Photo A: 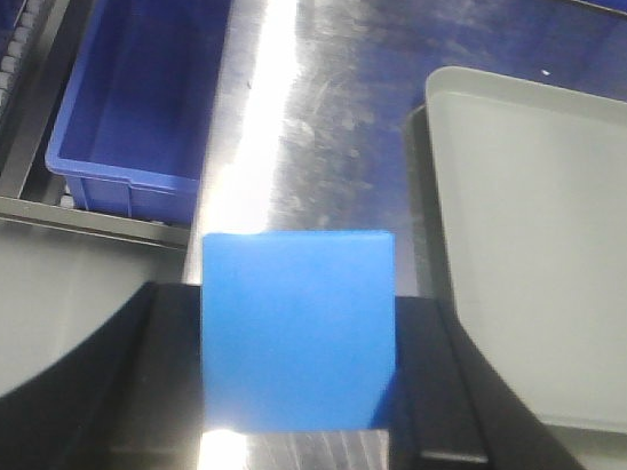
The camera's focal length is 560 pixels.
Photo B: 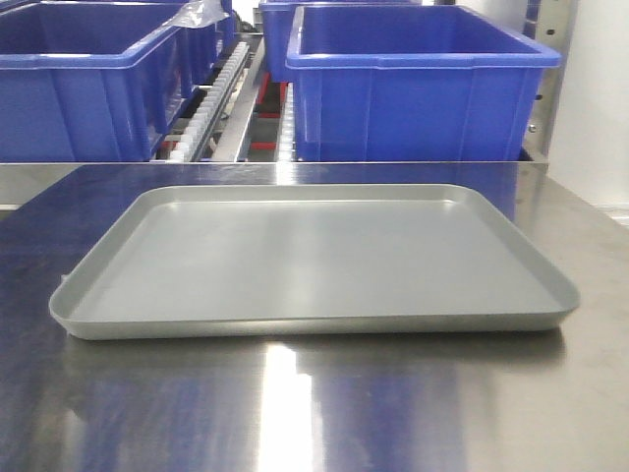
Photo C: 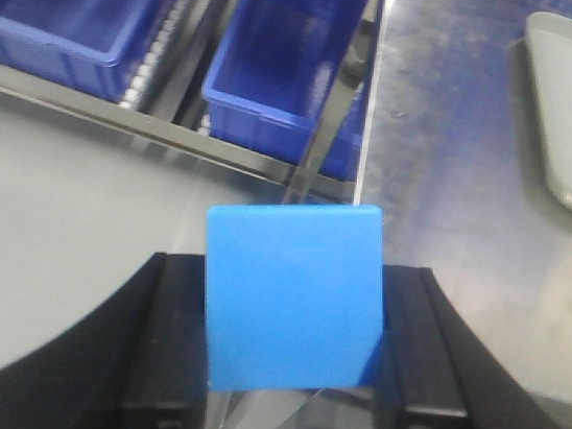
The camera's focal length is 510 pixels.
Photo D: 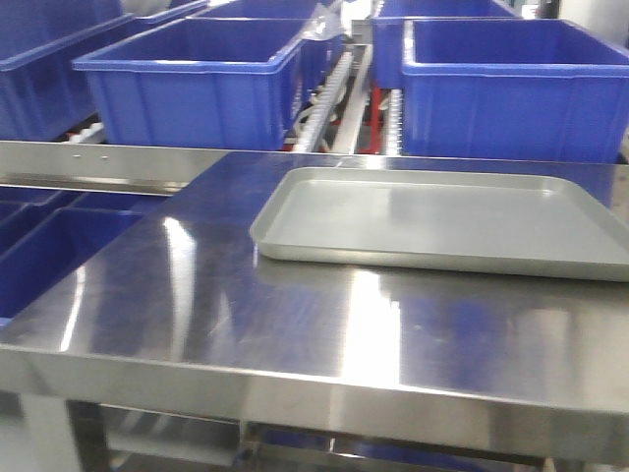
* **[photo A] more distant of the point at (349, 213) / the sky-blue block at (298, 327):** the point at (349, 213)
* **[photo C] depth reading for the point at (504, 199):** 38 centimetres
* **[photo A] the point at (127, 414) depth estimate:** 8 centimetres
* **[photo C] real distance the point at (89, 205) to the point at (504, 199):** 98 centimetres
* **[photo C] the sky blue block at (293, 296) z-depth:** 10 centimetres
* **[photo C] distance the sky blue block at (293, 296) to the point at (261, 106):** 83 centimetres
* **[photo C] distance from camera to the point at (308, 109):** 112 centimetres
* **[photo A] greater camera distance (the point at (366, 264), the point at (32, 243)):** the point at (32, 243)
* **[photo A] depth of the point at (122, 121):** 98 centimetres
